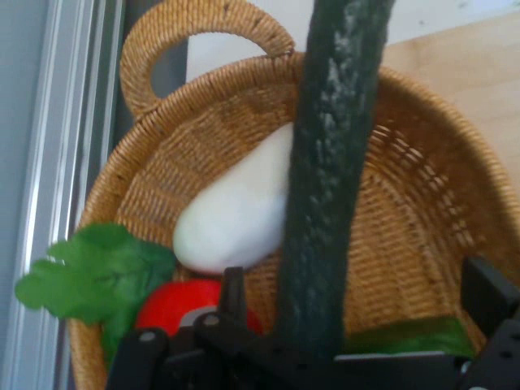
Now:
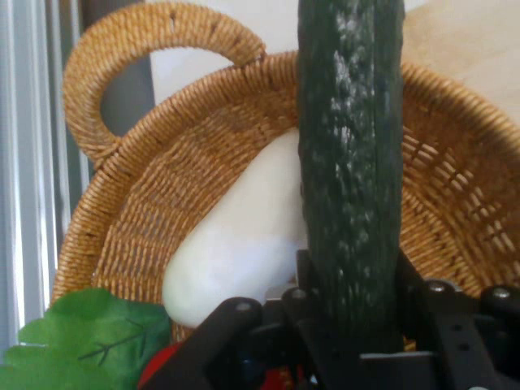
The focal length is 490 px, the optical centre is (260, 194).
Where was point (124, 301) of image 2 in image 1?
[138, 240]
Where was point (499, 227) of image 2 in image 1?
[463, 225]
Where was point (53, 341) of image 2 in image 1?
[75, 261]
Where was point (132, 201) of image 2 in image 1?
[159, 156]
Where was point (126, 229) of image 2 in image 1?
[149, 179]
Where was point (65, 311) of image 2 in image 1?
[89, 238]
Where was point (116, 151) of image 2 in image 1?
[155, 110]
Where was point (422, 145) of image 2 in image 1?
[410, 149]
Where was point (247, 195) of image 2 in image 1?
[259, 166]
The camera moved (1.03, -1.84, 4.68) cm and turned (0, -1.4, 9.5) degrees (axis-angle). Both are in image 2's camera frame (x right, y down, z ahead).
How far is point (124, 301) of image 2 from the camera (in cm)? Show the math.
Match in image 1: (138, 240)
Lens distortion: small
Corrected for the turn = (138, 240) rotated by (0, 1.4, -9.5) degrees = (160, 258)
Parallax in y = 258 - 301 = -43 px
Pixels from centre = 258 - 194 = 64 px
Depth = (focal length · move down - pixels from centre · move ahead) / parallax = (490 · (-1.84) - 64 · 4.68) / (-43) = (-901.6 - 299.52) / (-43) = -1201.12 / (-43) = 27.9 cm
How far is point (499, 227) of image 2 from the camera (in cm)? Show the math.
Match in image 1: (463, 225)
Lens distortion: small
Corrected for the turn = (463, 225) rotated by (0, 1.4, -9.5) degrees = (479, 190)
Parallax in y = 190 - 227 = -37 px
Pixels from centre = 190 - 194 = -4 px
Depth = (focal length · move down - pixels from centre · move ahead) / parallax = (490 · (-1.84) - (-4) · 4.68) / (-37) = (-901.6 - (-18.72)) / (-37) = -882.88 / (-37) = 23.9 cm
